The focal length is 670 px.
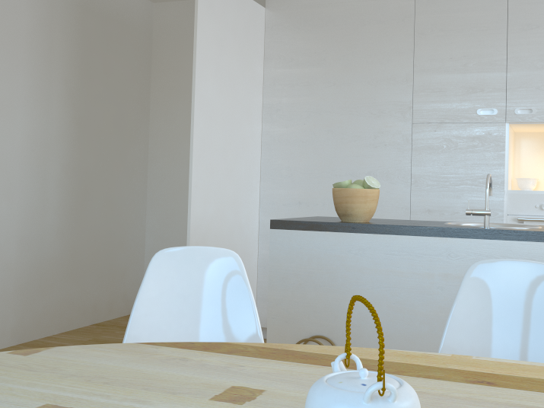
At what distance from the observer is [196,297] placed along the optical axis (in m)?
2.00

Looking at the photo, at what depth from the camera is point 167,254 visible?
6.60 ft

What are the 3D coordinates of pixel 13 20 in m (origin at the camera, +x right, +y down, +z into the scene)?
(-1.70, -1.21, 4.48)

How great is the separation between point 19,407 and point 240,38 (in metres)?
3.71

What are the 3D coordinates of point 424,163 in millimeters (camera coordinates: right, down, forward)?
(1011, -268, 4393)

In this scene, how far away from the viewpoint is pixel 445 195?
4.34 meters

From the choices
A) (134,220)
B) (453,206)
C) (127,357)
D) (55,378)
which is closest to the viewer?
(55,378)

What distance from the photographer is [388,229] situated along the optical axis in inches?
105

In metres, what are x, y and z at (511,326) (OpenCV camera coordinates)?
(0.65, 0.33, 1.80)

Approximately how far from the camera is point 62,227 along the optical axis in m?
5.01

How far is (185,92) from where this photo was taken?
19.1 feet

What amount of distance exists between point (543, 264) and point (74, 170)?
157 inches

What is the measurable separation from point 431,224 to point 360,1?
2284mm

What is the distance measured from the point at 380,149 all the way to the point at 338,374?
12.3 feet

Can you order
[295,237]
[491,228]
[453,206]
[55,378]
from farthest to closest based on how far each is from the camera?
[453,206]
[295,237]
[491,228]
[55,378]

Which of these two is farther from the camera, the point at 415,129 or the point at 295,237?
the point at 415,129

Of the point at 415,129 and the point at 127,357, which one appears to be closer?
the point at 127,357

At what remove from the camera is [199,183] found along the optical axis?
4073mm

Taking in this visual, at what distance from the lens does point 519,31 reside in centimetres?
415

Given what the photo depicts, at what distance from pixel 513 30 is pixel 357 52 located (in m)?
1.04

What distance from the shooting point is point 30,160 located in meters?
4.69

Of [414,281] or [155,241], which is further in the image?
[155,241]

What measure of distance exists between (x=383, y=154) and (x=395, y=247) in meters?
1.93
